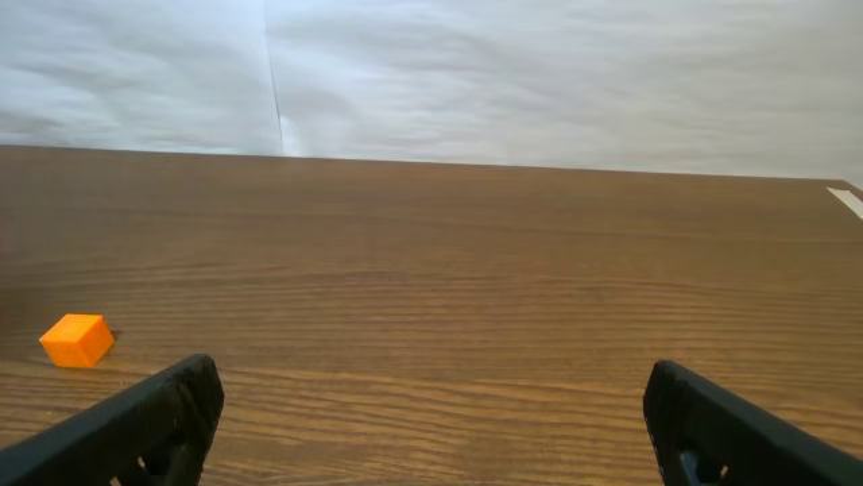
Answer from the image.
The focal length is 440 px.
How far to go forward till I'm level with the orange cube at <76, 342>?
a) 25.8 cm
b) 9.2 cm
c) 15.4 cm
c)
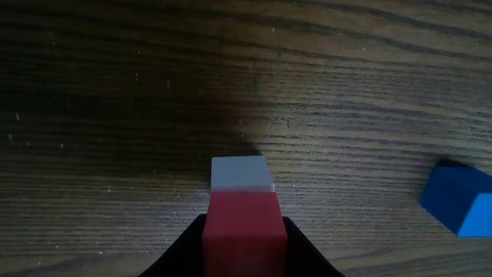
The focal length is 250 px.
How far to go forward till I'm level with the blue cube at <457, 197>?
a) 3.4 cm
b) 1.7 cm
a)
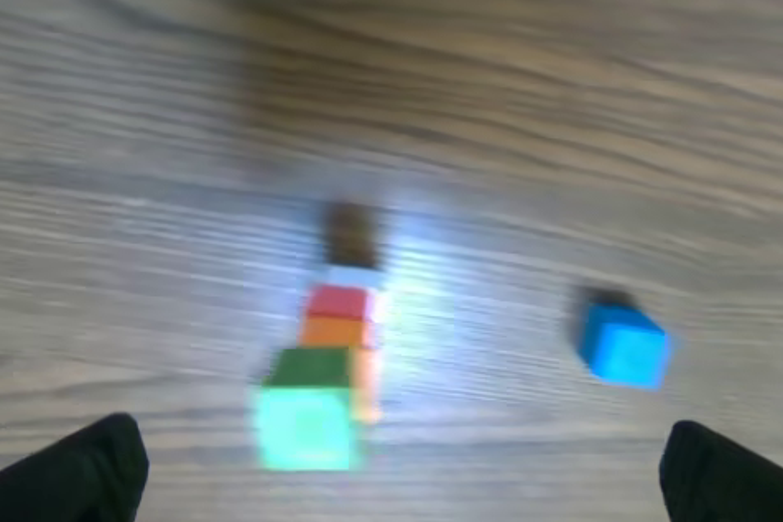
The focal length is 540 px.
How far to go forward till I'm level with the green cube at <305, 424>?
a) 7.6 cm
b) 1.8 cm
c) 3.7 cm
c)
